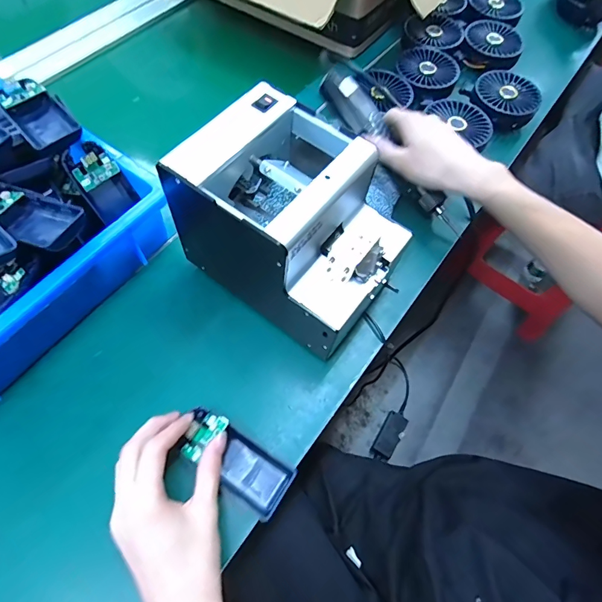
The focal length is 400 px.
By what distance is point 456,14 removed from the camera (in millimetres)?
619

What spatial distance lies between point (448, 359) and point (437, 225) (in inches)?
31.80

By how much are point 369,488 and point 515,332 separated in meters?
0.864

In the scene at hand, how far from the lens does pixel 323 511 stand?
18.44 inches

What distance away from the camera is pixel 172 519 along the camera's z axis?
274 mm

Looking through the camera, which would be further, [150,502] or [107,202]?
[107,202]

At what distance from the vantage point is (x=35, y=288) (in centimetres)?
32.6

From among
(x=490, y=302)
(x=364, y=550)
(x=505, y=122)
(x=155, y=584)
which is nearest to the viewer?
(x=155, y=584)

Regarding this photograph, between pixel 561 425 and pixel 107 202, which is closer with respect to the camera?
pixel 107 202

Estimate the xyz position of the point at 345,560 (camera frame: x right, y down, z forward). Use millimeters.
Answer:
(49, 283, 439)

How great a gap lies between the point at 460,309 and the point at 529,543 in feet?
2.781

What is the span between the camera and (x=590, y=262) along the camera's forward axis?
387mm

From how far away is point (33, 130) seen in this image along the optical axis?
14.69 inches

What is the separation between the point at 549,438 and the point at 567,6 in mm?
1029

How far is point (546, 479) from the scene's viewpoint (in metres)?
0.496

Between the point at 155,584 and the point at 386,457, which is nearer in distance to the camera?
the point at 155,584

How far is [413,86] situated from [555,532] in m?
0.553

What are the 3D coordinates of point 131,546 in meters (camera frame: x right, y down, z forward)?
(-0.112, 0.162, 0.266)

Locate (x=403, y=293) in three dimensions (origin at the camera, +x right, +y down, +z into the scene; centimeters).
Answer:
(11.0, -0.8, 43.4)

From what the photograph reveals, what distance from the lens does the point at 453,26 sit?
0.601 metres

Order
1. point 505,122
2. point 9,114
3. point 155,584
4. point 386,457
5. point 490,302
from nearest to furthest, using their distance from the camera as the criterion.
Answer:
point 155,584
point 9,114
point 505,122
point 386,457
point 490,302

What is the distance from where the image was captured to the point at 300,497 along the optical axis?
18.67 inches

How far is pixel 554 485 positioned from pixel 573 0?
29.71 inches
